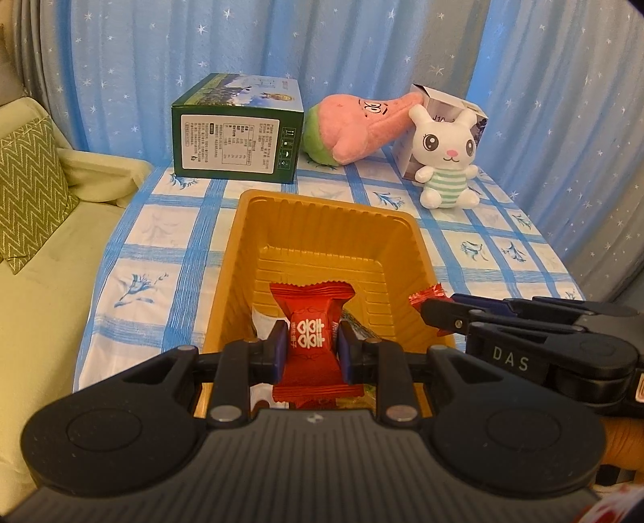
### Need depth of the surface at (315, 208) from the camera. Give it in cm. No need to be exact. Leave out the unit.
35

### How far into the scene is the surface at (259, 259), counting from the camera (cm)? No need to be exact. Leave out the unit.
35

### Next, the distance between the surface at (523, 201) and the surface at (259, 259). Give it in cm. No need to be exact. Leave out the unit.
86

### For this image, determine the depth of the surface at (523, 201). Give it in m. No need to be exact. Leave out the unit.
0.78

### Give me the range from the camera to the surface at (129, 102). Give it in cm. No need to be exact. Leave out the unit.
79

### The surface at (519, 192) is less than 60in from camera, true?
Yep

